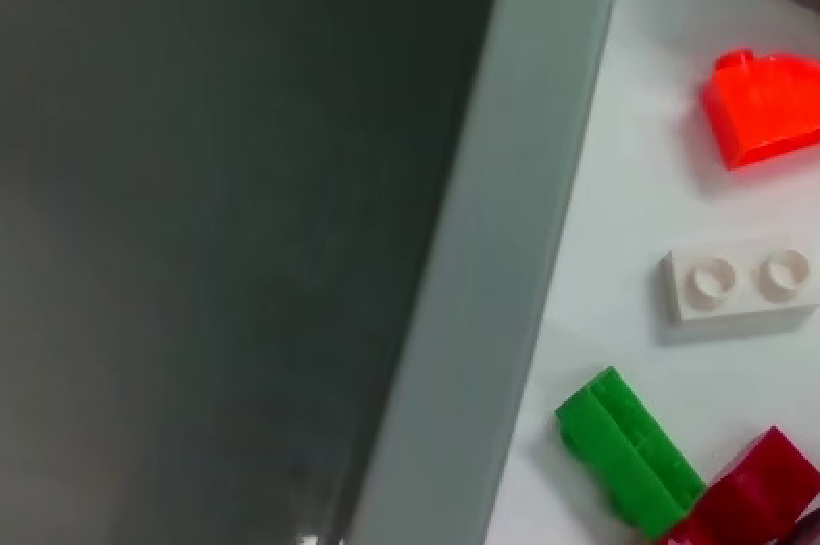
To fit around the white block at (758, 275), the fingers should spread 1.6 centimetres.
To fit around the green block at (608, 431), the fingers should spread 1.6 centimetres.
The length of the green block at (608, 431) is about 3.1 centimetres.
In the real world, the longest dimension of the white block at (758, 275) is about 3.2 centimetres.
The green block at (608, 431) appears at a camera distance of 25.1 centimetres.
